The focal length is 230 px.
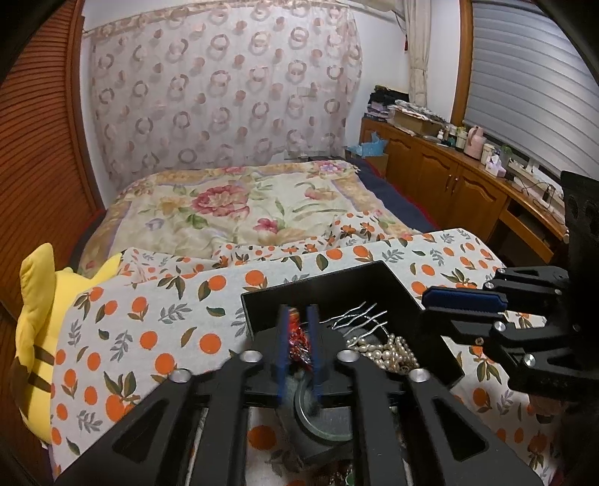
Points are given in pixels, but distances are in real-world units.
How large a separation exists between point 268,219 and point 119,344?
71.2cm

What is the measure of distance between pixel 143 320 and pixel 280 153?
6.447ft

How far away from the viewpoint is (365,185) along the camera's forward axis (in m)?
1.12

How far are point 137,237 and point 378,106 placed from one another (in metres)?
2.08

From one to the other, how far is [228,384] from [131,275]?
0.42 m

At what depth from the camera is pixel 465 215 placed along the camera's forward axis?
1.13 meters

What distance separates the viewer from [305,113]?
5.571 ft

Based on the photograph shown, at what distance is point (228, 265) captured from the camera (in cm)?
60.5

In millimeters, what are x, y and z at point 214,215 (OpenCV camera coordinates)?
(-330, -153, 846)

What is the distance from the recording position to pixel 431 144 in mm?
1260

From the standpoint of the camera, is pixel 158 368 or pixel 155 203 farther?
pixel 155 203

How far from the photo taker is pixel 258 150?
5.987 ft

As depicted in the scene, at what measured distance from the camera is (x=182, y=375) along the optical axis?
65 millimetres

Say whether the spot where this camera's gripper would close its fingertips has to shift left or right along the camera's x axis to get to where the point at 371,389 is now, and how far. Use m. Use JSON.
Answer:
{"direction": "right", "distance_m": 0.023}

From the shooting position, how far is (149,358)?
165mm

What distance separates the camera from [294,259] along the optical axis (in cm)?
27.8

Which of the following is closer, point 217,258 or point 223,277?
point 223,277

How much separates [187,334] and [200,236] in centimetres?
60.6

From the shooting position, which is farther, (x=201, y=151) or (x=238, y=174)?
(x=201, y=151)

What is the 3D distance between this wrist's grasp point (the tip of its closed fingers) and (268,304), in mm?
52

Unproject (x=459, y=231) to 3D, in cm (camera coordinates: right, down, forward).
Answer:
(30.7, -4.4, 36.3)

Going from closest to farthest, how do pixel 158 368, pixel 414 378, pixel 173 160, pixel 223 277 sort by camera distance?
pixel 414 378 < pixel 158 368 < pixel 223 277 < pixel 173 160

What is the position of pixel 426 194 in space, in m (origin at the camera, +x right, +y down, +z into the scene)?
(0.896, -0.423, 1.415)

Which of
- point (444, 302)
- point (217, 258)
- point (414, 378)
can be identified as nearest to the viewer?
point (414, 378)

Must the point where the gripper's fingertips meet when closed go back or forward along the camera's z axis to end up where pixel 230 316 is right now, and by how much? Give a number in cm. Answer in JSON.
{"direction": "forward", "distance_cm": 8.1}

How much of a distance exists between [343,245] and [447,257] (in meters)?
0.35

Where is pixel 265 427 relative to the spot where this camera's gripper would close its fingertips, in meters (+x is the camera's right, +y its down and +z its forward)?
(-0.025, 0.096, 0.007)
